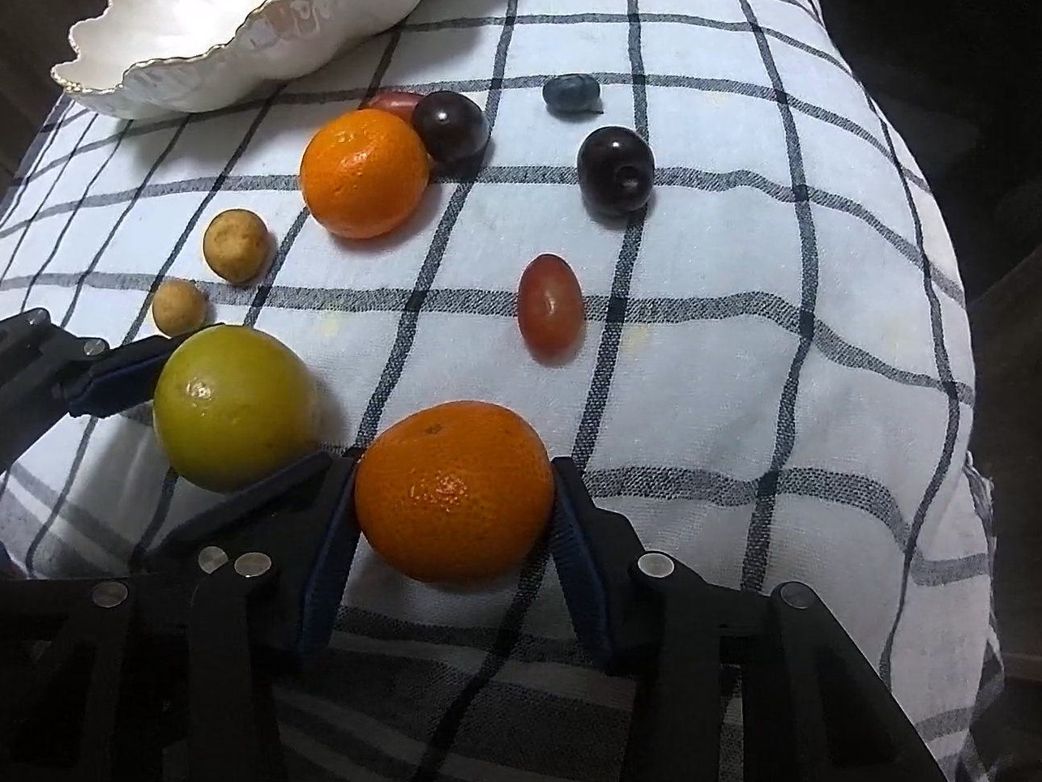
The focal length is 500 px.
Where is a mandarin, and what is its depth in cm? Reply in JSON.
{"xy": [456, 485], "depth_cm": 9.4}
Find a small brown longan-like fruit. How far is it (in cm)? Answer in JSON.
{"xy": [236, 240], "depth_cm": 16.2}
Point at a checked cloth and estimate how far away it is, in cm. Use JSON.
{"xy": [767, 390], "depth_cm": 11.5}
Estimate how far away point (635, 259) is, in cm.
14.6
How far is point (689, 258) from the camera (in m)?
0.140
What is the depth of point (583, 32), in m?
0.193
